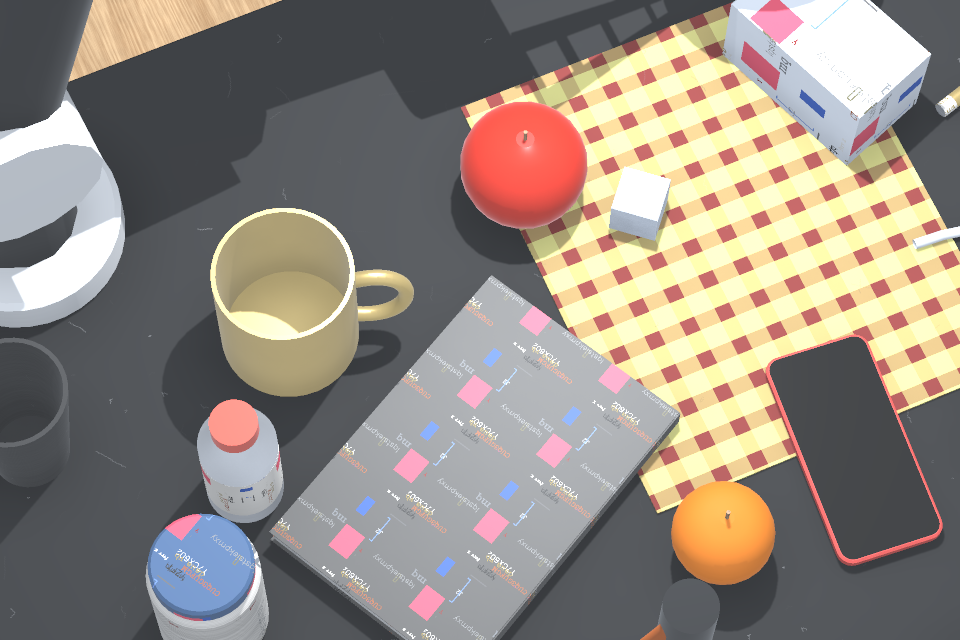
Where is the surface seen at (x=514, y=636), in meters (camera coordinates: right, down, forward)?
(0.022, 0.199, 1.902)

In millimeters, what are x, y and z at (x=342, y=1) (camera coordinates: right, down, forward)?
(-94, -218, 2076)

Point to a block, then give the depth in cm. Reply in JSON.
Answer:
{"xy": [639, 203], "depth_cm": 198.2}

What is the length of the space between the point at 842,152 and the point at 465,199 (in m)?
0.253

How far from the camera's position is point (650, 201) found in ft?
6.503

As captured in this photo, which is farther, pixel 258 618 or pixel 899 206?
pixel 899 206

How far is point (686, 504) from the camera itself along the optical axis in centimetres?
188.6

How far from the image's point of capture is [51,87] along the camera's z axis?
177.2cm

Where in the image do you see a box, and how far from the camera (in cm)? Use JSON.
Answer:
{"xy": [829, 66], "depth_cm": 197.6}

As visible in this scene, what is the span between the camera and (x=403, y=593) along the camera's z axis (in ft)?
6.212

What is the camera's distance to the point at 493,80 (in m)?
2.053

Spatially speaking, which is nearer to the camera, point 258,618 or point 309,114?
point 258,618

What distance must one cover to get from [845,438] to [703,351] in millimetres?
109

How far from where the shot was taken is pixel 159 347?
1976 millimetres

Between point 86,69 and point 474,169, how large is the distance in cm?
99.0

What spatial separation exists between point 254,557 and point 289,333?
204 millimetres

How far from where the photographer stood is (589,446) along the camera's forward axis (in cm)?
193.2

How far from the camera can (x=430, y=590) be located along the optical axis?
6.215 ft

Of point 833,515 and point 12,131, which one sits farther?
point 833,515
